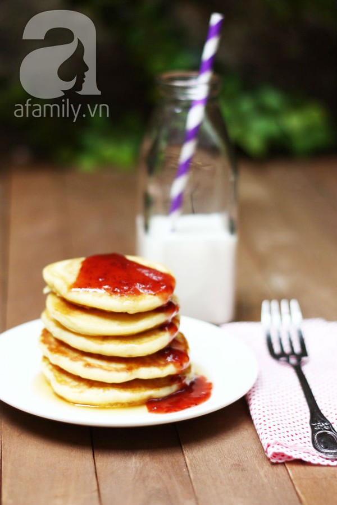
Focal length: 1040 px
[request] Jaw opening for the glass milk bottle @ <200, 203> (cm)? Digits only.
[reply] 6.8
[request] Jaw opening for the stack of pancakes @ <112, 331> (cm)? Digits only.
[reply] 8.9
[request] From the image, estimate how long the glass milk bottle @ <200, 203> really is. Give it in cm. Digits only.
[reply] 17.6
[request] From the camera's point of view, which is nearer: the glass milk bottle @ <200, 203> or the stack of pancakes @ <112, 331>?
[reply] stack of pancakes
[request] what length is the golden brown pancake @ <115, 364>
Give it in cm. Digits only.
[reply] 8.1
